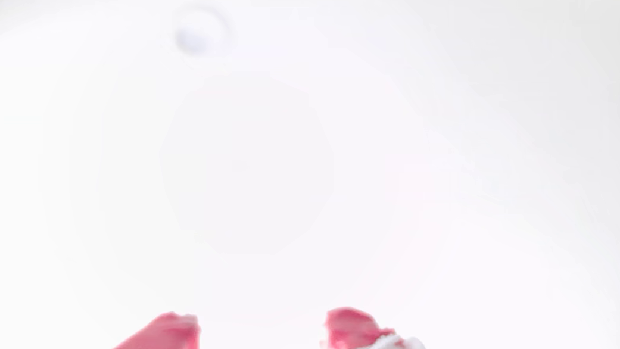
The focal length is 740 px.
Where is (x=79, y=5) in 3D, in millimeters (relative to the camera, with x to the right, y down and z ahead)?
(-76, -57, 230)

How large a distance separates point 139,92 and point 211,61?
25 millimetres

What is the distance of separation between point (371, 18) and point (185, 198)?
8.7cm

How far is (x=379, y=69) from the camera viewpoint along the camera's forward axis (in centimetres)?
24.3

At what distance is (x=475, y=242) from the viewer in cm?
24.0

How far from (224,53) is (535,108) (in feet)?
0.362

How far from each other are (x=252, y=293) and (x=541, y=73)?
12.9 cm

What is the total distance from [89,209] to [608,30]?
203mm

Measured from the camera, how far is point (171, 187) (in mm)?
227

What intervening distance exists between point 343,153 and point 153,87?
64 millimetres

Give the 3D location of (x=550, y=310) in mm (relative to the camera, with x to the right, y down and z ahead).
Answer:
(84, 47, 240)

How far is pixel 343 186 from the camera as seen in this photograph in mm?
235

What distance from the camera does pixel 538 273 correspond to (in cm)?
24.1

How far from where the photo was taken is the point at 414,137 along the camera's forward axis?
0.241m

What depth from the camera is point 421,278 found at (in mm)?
235

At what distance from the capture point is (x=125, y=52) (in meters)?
0.230

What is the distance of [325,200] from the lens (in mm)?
234

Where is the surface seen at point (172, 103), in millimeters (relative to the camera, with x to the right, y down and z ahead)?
(-43, -23, 230)
